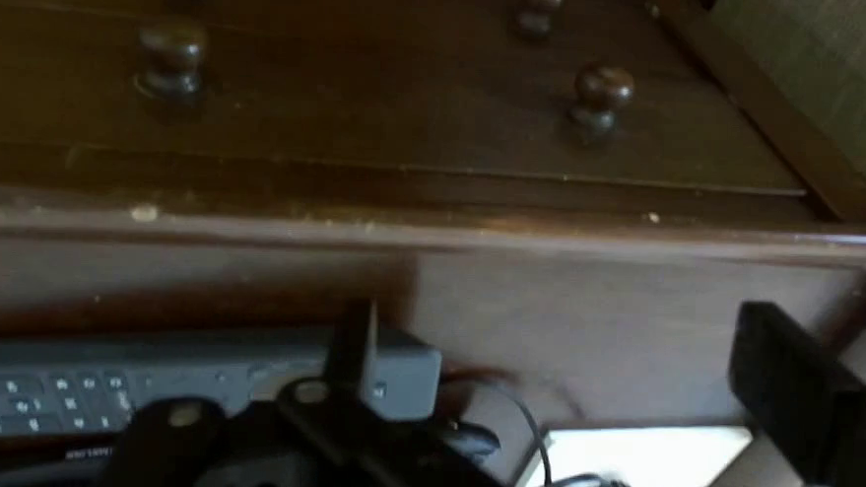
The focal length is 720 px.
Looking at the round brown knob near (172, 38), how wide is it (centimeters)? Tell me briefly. 2.1 cm
